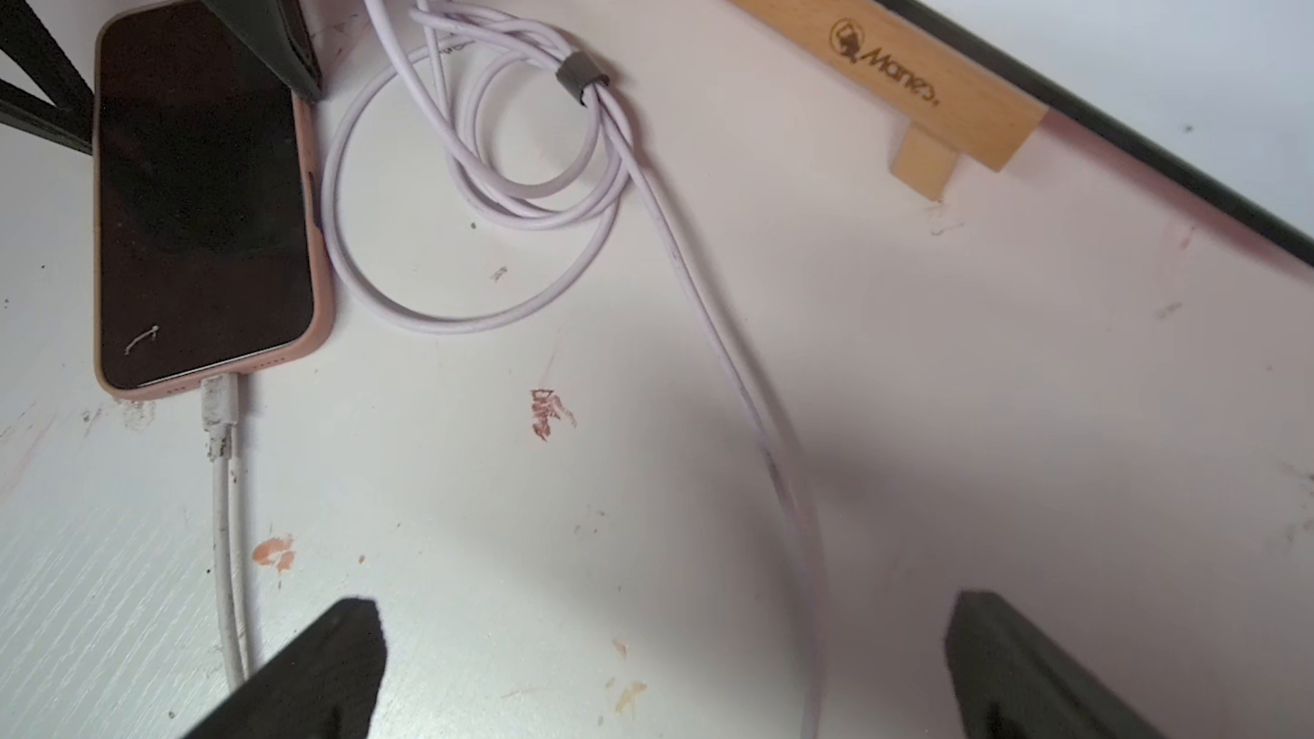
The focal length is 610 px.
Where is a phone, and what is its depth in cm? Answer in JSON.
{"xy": [211, 263], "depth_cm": 21.4}
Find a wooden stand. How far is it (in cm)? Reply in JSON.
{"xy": [966, 112], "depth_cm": 17.1}
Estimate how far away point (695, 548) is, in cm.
18.6
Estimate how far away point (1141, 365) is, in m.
0.20
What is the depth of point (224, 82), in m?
0.24
